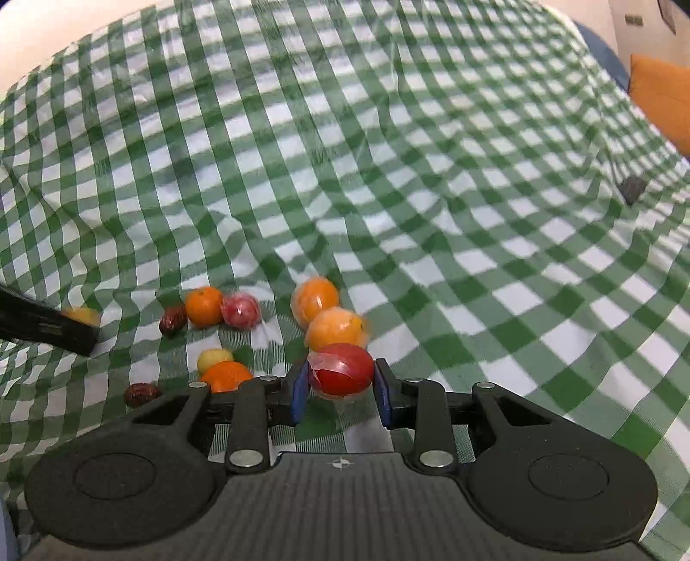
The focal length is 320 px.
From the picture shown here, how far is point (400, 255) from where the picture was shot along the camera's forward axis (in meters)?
0.284

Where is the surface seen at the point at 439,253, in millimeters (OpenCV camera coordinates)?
(85, -31, 274)

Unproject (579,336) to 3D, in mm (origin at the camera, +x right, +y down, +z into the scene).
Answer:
(162, 33, 175)

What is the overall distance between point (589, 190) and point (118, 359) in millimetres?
573

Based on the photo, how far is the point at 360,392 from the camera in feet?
0.421

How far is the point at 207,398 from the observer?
8.4 cm

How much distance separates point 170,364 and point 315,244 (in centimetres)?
18.0

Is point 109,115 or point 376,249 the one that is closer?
point 376,249

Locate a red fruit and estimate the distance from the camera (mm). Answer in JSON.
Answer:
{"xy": [341, 374], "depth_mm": 126}

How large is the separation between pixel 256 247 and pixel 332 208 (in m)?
0.105

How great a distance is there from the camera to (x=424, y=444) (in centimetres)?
6.3

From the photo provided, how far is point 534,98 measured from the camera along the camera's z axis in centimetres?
43.0

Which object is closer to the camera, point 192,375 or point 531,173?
point 192,375

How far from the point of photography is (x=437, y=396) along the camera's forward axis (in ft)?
0.280

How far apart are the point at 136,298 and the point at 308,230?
0.693 ft

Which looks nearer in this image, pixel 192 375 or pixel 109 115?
pixel 192 375

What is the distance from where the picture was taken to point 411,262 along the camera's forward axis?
270 millimetres

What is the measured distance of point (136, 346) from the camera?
25.3cm
